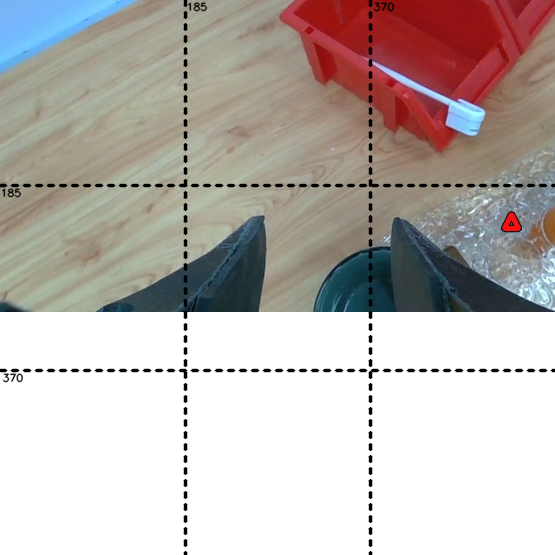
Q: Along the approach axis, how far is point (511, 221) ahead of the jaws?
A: Estimated 11.8 centimeters.
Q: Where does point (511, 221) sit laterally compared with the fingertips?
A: Approximately 15.2 centimeters right.
